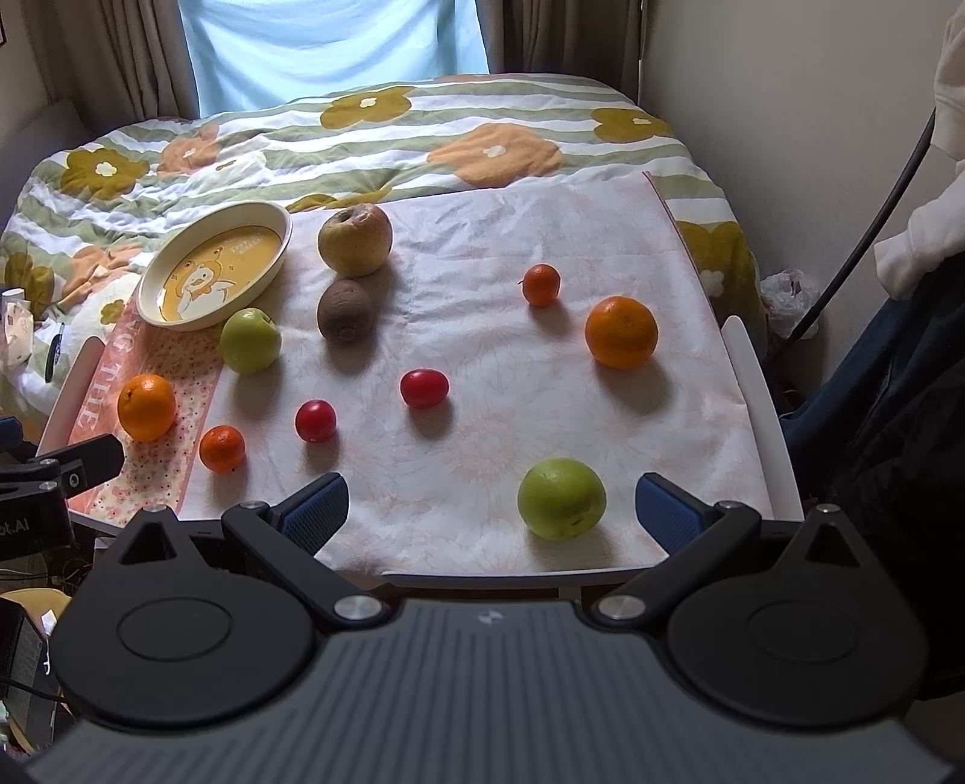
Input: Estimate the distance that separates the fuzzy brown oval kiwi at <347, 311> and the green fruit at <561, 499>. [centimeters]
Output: Approximately 23.1 cm
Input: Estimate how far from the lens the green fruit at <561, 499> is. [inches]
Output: Approximately 10.0 in
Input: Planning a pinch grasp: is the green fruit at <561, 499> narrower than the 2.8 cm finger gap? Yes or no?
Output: No
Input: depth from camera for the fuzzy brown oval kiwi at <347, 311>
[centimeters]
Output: Approximately 36.3 cm
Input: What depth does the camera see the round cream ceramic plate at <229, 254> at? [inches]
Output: Approximately 18.1 in
